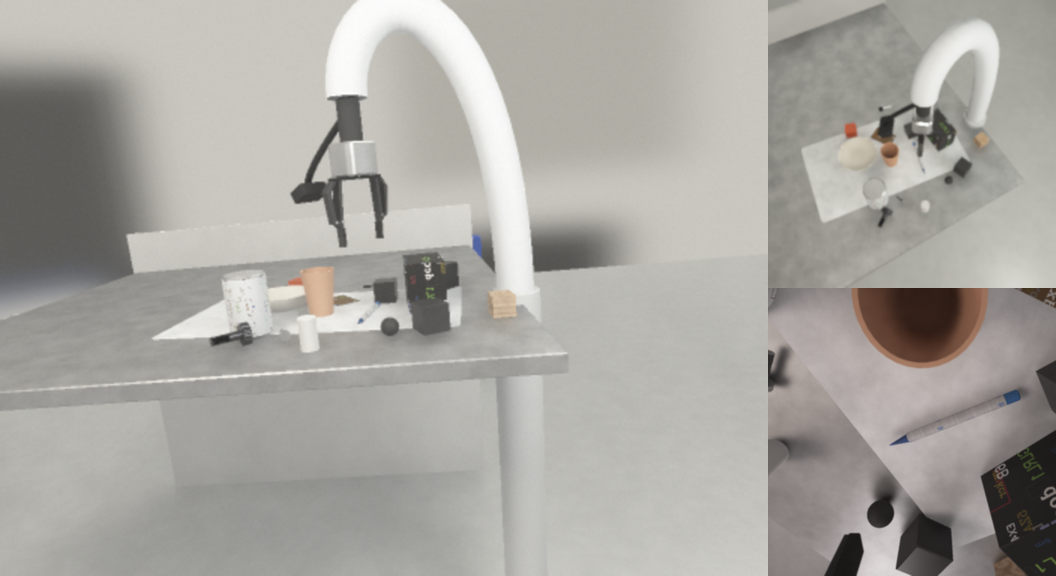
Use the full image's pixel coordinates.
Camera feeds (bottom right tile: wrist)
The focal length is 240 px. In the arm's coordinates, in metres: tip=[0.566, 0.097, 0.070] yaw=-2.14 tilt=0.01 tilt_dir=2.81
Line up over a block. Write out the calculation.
Block: at (924, 548)
Going straight down, the gripper lands at: (947, 428)
Error right in the picture ~ -0.023 m
Error up in the picture ~ -0.125 m
Picture right, in the arm's axes = (cos(yaw), sin(yaw)) = (cos(-2.14), sin(-2.14)) = (-0.539, -0.842)
Picture up, in the arm's axes = (-sin(yaw), cos(yaw)) = (0.842, -0.539)
Move = error right * picture right + error up * picture up = -0.023 * (-0.539, -0.842) + (-0.125) * (0.842, -0.539) = (-0.093, 0.087) m
New position = tip + move = (0.566, 0.097) + (-0.093, 0.087) = (0.473, 0.184) m
Length of the move = sqrt((-0.093)**2 + 0.087**2) = 0.127 m
Lined up already (within 0.02 m)? 0.127 >= 0.02, so no
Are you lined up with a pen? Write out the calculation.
Pen: at (960, 417)
Going straight down, the gripper lands at: (947, 428)
Error right in the picture ~ 0.012 m
Error up in the picture ~ 0.011 m
Picture right, in the arm's axes = (cos(yaw), sin(yaw)) = (cos(-2.14), sin(-2.14)) = (-0.539, -0.842)
Picture up, in the arm's axes = (-sin(yaw), cos(yaw)) = (0.842, -0.539)
Move = error right * picture right + error up * picture up = 0.012 * (-0.539, -0.842) + 0.011 * (0.842, -0.539) = (0.003, -0.016) m
New position = tip + move = (0.566, 0.097) + (0.003, -0.016) = (0.569, 0.081) m
Length of the move = sqrt(0.003**2 + (-0.016)**2) = 0.016 m
Lined up (within 0.02 m)? 0.016 < 0.02, so yes
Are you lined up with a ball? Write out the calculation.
Ball: at (880, 513)
Going straight down, the gripper lands at: (947, 428)
Error right in the picture ~ -0.072 m
Error up in the picture ~ -0.096 m
Picture right, in the arm's axes = (cos(yaw), sin(yaw)) = (cos(-2.14), sin(-2.14)) = (-0.539, -0.842)
Picture up, in the arm's axes = (-sin(yaw), cos(yaw)) = (0.842, -0.539)
Move = error right * picture right + error up * picture up = -0.072 * (-0.539, -0.842) + (-0.096) * (0.842, -0.539) = (-0.042, 0.112) m
New position = tip + move = (0.566, 0.097) + (-0.042, 0.112) = (0.524, 0.209) m
Length of the move = sqrt((-0.042)**2 + 0.112**2) = 0.120 m
Lined up (within 0.02 m)? 0.120 >= 0.02, so no
